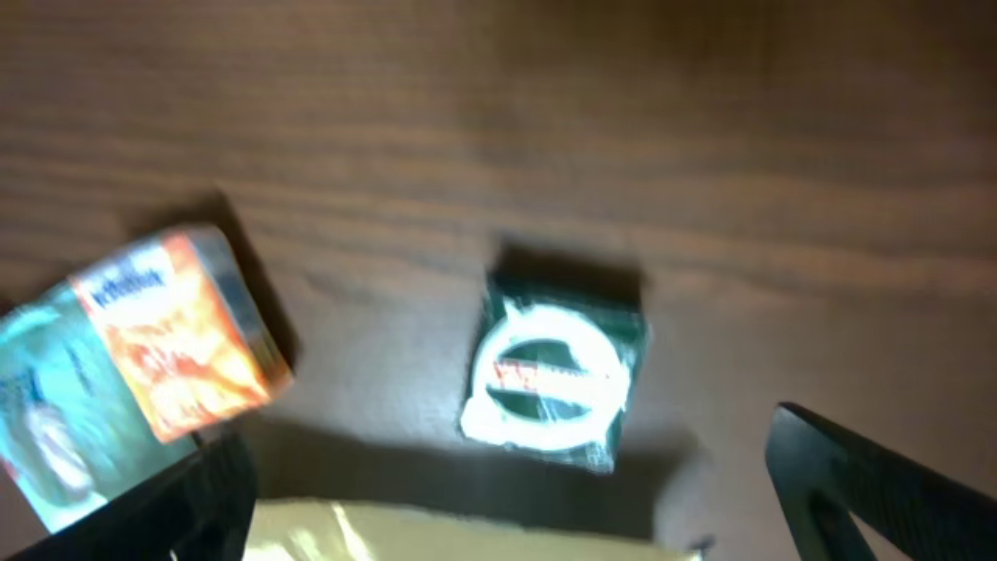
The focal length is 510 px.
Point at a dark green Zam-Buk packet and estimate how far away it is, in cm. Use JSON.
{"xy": [563, 345], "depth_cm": 18.0}
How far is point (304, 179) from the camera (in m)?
0.207
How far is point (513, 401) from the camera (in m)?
0.186
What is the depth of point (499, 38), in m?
0.188
